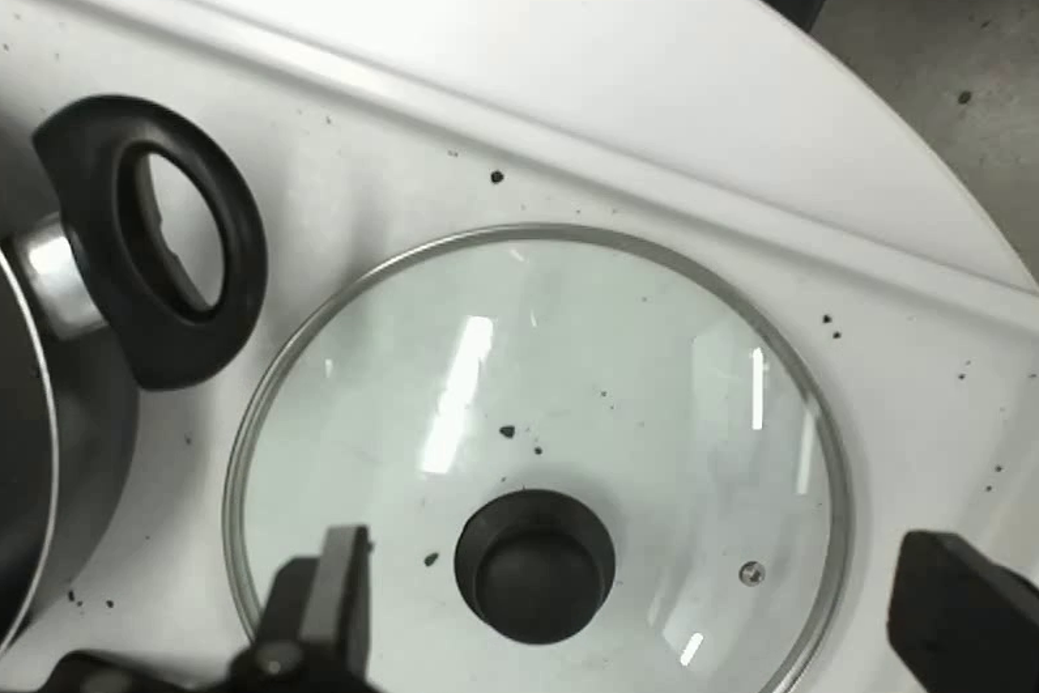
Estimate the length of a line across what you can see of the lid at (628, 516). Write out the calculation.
Real span ~ 24.7 cm
Edge pixels: (277, 358), (836, 610)
Span in the image = sqrt((836 - 277)**2 + (610 - 358)**2) = 613 px
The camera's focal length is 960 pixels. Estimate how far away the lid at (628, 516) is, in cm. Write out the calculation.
Distance = focal length * real span / span in the image = 960 * 24.7 / 613 = 38.7 cm
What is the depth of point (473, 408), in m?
0.375
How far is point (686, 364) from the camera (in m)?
0.366
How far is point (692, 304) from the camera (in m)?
0.360
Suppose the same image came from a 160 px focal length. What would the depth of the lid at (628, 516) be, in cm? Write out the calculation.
Distance = focal length * real span / span in the image = 160 * 24.7 / 613 = 6.4 cm
